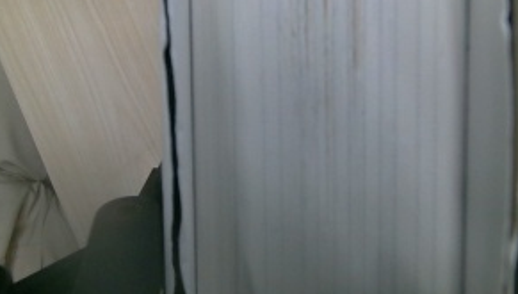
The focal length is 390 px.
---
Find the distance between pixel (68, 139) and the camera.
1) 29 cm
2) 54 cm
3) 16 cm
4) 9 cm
1) 29 cm
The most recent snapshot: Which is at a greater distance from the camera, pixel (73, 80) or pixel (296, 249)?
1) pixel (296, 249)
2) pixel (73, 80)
2) pixel (73, 80)
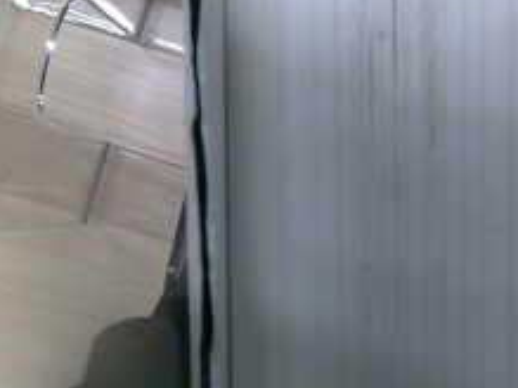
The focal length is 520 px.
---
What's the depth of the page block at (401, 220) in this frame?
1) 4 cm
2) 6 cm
2) 6 cm
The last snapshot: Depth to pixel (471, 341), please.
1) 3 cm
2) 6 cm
2) 6 cm
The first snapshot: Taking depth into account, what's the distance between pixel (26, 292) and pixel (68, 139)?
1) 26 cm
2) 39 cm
1) 26 cm
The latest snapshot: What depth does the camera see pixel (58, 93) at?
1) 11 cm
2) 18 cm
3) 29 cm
3) 29 cm
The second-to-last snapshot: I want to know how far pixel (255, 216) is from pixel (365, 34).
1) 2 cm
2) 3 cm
2) 3 cm
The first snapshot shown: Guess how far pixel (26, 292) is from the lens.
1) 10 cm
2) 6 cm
2) 6 cm
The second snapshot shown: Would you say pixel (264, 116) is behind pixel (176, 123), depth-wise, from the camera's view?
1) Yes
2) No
2) No
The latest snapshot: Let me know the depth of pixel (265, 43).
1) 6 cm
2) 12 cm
1) 6 cm
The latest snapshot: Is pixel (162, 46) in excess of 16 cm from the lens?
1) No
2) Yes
2) Yes
